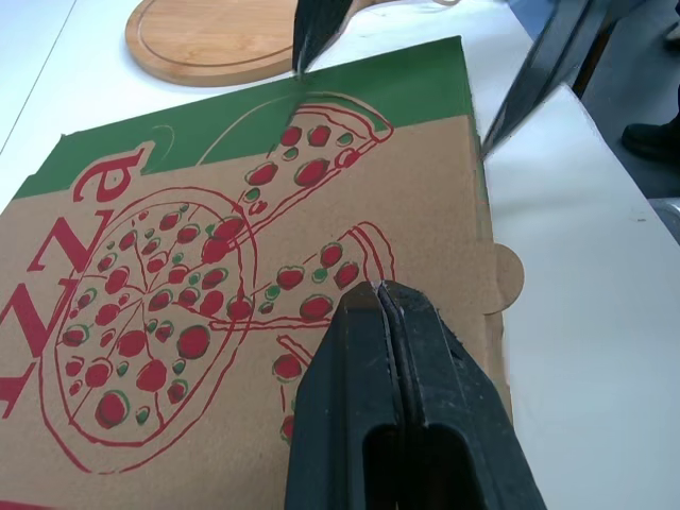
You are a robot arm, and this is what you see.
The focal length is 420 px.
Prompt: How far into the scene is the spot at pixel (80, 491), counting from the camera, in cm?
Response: About 9.9 cm

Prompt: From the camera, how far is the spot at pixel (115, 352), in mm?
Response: About 122 mm

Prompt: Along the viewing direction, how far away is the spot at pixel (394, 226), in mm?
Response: About 115 mm

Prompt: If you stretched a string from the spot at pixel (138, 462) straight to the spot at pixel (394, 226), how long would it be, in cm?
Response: About 8.7 cm

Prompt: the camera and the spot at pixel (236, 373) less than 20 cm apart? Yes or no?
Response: Yes

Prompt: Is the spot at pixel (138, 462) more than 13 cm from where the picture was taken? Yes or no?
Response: No

